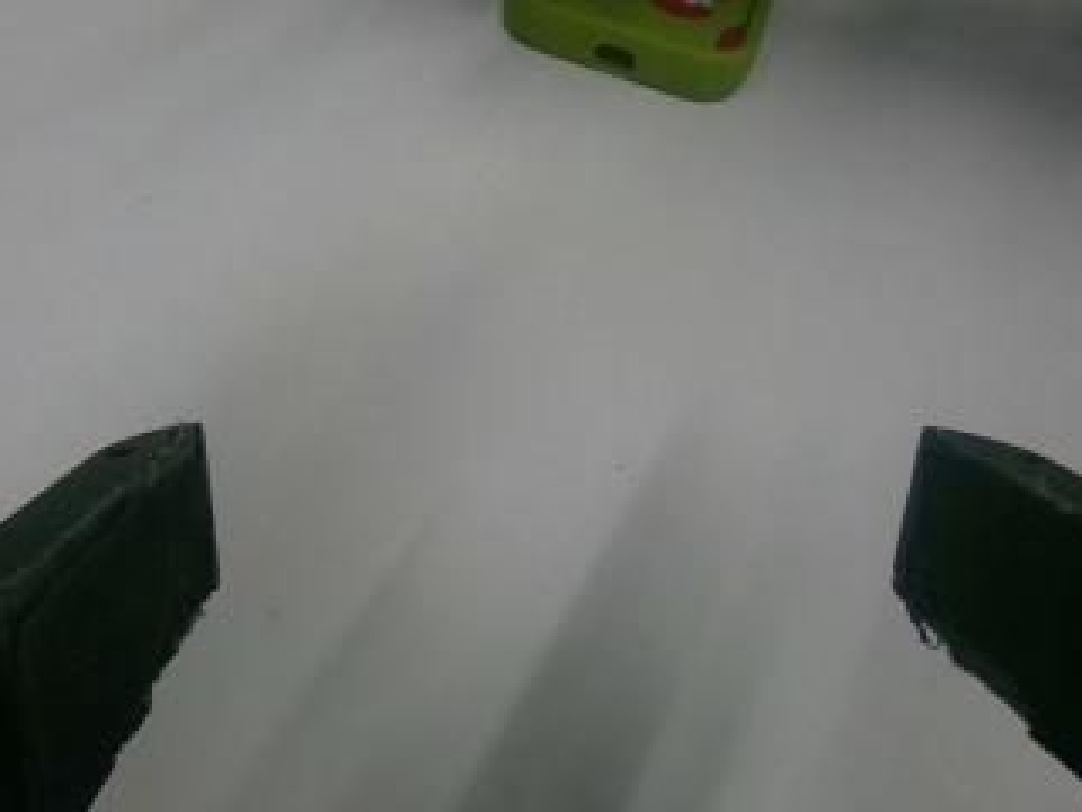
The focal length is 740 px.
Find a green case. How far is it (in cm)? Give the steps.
Position in the image: (640, 38)
Edges: (532, 50), (759, 50)
Span in the image = 759 - 532 = 227 px
Actual span ≈ 6.5 cm
Distance = focal length · actual span / span in the image = 740 · 6.5 / 227 = 21.2 cm
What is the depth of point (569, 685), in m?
0.13
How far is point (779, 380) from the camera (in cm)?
16.5
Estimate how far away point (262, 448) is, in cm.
14.3
